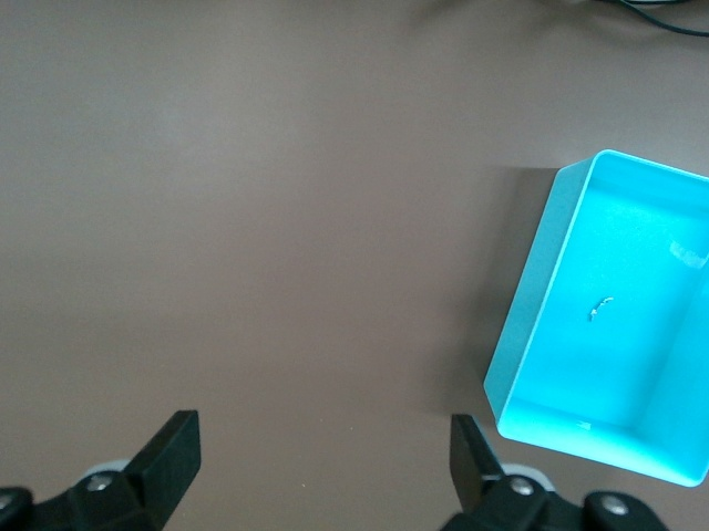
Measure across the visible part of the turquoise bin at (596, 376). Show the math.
True size ≈ 32.3 cm
Opposite edges: (587, 458), (666, 166)
Size in pixels = sqrt((666 - 587)^2 + (458 - 166)^2) = 302 px
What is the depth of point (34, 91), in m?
0.523
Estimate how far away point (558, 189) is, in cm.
50.6
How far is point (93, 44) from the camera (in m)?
0.513
